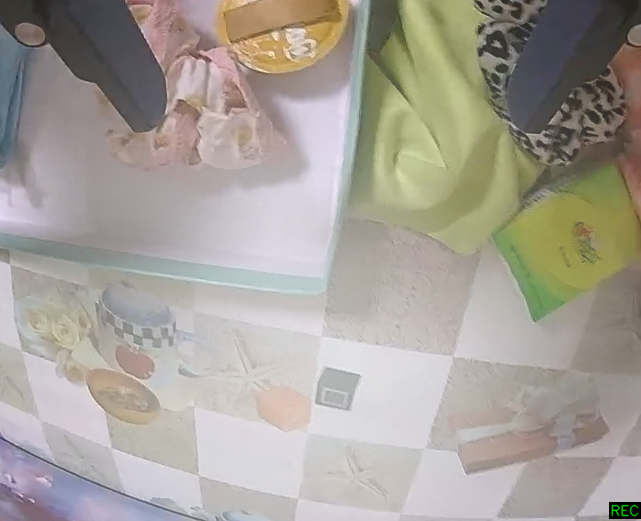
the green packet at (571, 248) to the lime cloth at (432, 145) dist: 72 mm
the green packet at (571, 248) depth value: 164 mm
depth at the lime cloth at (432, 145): 165 mm
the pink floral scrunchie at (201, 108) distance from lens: 159 mm
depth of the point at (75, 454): 283 mm
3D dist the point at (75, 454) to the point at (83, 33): 321 mm
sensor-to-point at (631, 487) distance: 233 mm
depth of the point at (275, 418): 240 mm
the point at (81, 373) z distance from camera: 252 mm
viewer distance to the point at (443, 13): 152 mm
